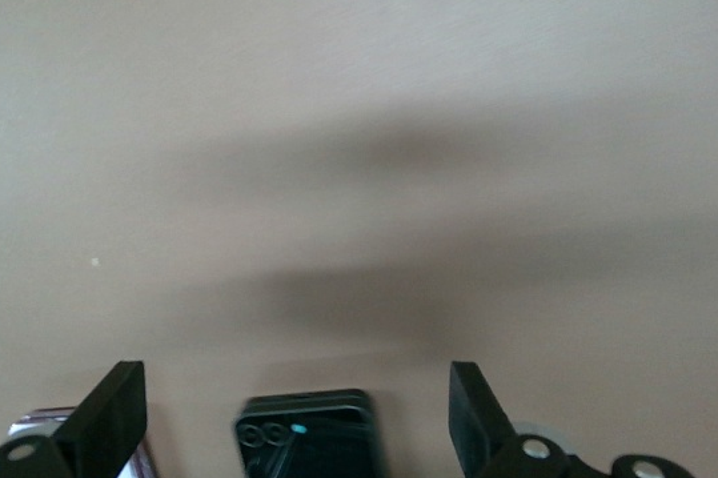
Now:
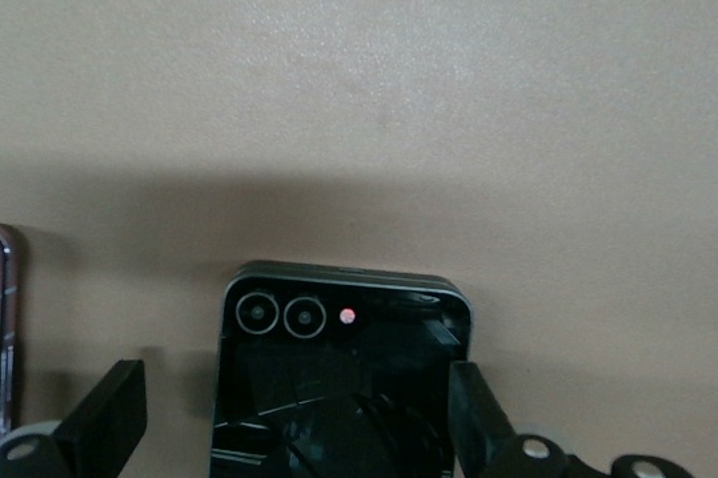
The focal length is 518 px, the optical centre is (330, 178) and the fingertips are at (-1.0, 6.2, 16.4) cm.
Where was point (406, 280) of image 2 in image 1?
[330, 399]
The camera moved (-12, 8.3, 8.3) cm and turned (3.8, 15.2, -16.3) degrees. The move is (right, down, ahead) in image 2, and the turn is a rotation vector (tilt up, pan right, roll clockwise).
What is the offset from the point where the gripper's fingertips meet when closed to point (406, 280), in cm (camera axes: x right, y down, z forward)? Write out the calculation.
In image 1: (330, 399)
Lens distortion: small
Without the rotation = (330, 399) rotated by (-3.8, -15.2, 16.3) degrees = (115, 424)
Disparity in x = 115 - 406 = -291 px
Pixels from centre = 115 - 330 = -215 px
Depth = (focal length * move right - pixels from centre * move ahead) / disparity = (518 * (-12) - (-215) * 8.3) / (-291) = (-6216 - (-1784.5)) / (-291) = -4431.5 / (-291) = 15.2 cm
Right of the camera = (x - centre x) * depth / focal length = (406 - 330) * 15.2 / 518 = 2.2 cm
Down from the camera = (y - centre y) * depth / focal length = (280 - 178) * 15.2 / 518 = 3.0 cm
Offset = (right, down, depth) - fingertips = (2.2, 3.0, 15.2) - (-1.0, 6.2, 16.4) = (3.2, -3.2, -1.2) cm
Would closing now pinch that exact spot? no
